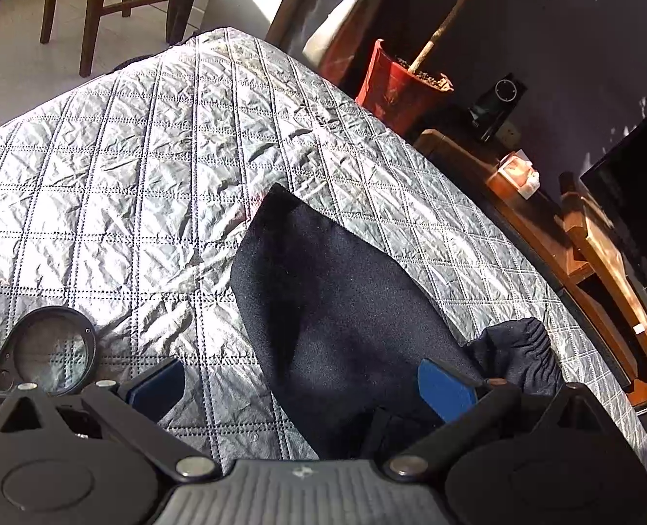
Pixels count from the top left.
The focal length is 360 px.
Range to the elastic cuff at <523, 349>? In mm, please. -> 388 mm.
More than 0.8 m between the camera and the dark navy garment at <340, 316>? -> No.
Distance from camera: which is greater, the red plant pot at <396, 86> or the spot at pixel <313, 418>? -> The red plant pot at <396, 86>.
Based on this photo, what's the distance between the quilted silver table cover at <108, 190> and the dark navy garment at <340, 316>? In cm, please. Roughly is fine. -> 24 cm.
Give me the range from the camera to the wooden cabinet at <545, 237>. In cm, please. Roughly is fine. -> 96 cm.
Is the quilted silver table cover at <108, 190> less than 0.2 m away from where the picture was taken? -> No.
